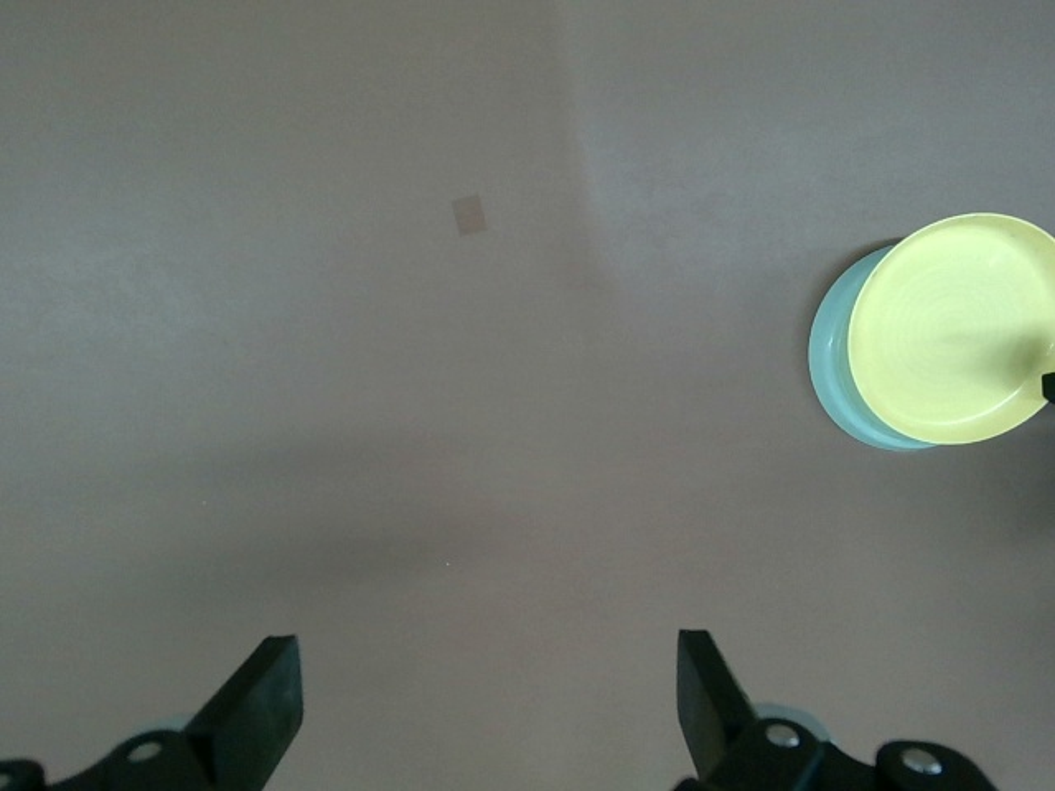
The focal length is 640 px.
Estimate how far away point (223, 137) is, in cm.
52.4
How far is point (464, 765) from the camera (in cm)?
60.3
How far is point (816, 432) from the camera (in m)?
0.56
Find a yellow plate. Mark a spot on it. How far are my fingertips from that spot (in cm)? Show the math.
Where the fingertips would meet: at (492, 644), depth ≈ 16.4 cm
Yellow plate: at (953, 313), depth ≈ 52.8 cm
Ahead = object depth - fingertip depth = 52.8 - 16.4 = 36.4 cm
Right of the fingertips ≈ 36.1 cm
Down from the fingertips ≈ -13.6 cm
Straight-line distance = √(ahead² + right² + down²) = √(36.4² + 36.1² + (-13.6)²) = 53.0 cm
